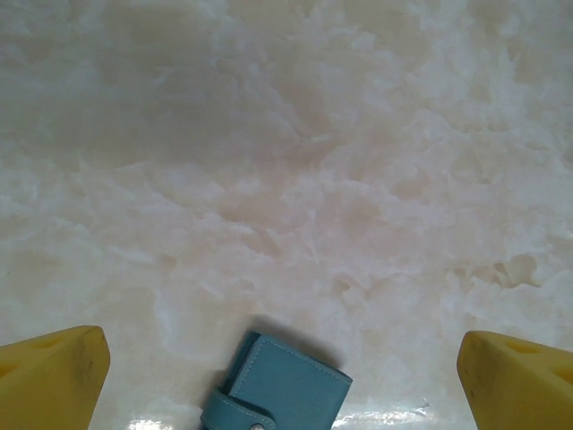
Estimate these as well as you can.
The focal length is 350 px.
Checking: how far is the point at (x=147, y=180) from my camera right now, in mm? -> 232 millimeters
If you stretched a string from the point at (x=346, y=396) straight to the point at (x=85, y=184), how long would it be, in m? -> 0.23 meters
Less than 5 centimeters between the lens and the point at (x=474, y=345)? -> no
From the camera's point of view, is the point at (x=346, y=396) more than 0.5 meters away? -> no
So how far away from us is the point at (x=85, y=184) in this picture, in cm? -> 22 centimeters
